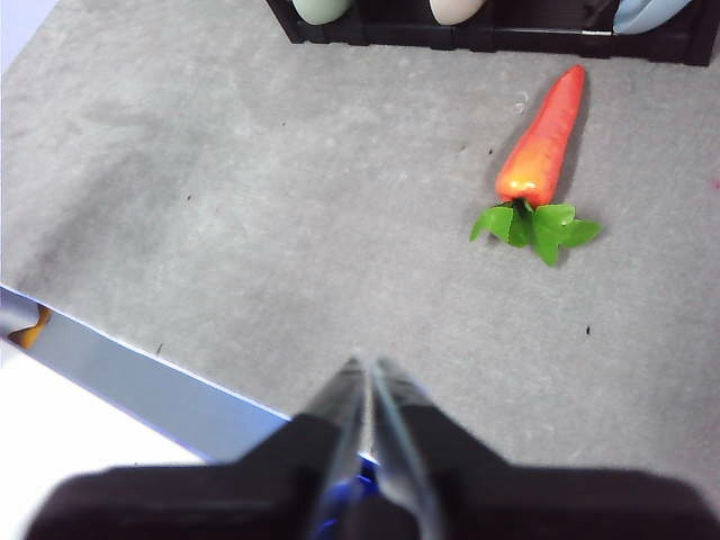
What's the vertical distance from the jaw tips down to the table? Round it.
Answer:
0.22 m
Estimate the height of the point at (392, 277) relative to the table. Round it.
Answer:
0.00 m
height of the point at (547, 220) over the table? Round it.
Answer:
0.03 m
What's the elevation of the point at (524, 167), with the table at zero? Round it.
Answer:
0.03 m
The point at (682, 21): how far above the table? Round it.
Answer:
0.03 m
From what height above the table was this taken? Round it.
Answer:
0.35 m
